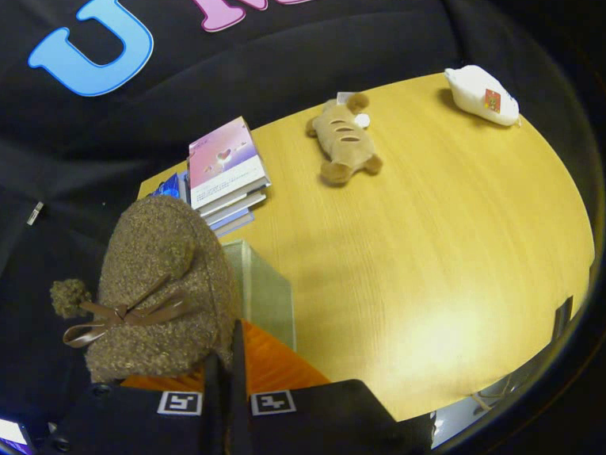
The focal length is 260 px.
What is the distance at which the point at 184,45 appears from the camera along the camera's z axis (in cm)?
43.5

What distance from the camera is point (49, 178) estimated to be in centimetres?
58.4

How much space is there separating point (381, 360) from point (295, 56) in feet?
2.54

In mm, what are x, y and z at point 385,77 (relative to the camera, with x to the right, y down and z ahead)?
(306, -529, 674)

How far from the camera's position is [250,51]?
512mm

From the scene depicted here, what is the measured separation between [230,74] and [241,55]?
0.07 meters

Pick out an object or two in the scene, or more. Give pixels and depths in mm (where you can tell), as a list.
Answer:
- tan plush toy [342, 139]: 469 mm
- fuzzy brown slipper [158, 289]: 110 mm
- pale translucent storage box [265, 289]
- light wooden table [444, 258]: 362 mm

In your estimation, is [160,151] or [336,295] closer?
[336,295]

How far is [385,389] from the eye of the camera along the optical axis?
11.14 inches

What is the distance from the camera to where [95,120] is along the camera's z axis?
1.687ft

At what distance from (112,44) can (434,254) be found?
2.772ft

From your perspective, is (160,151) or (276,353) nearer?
(276,353)

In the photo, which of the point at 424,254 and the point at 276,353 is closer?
the point at 276,353

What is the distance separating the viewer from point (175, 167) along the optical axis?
0.74 meters

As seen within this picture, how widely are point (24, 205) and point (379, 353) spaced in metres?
1.15

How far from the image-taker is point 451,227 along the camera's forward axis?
384 mm

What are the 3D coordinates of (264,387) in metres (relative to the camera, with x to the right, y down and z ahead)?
(-0.009, 0.066, 0.077)

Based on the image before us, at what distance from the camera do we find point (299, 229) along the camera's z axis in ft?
1.58
